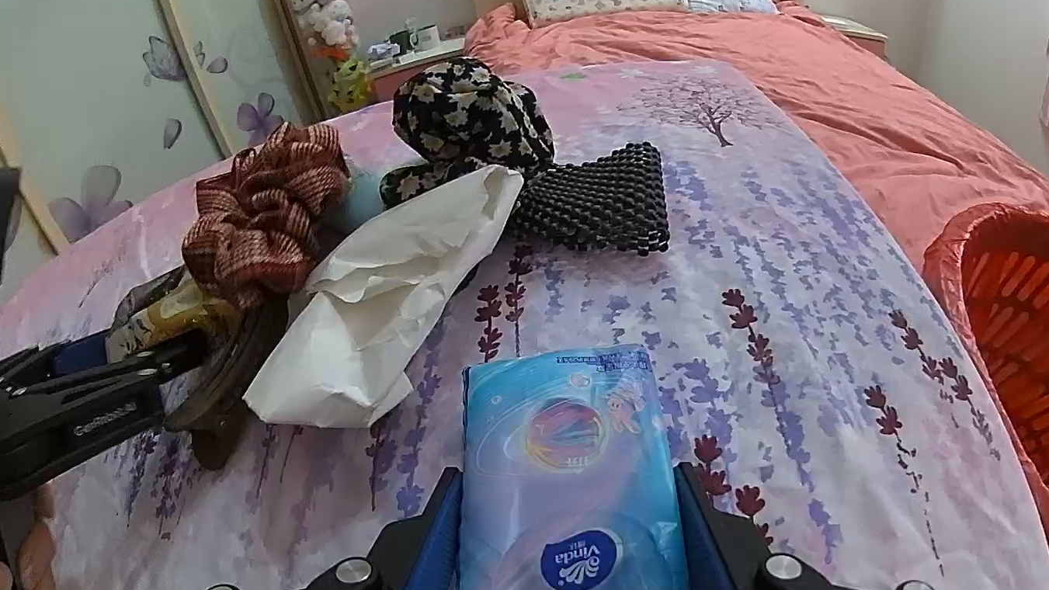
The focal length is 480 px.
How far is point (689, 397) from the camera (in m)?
0.139
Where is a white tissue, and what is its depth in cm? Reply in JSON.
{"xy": [379, 293], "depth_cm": 13.2}
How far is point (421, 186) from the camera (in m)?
0.160
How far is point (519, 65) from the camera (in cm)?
109.6
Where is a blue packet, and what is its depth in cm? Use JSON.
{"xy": [569, 524], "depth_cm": 9.7}
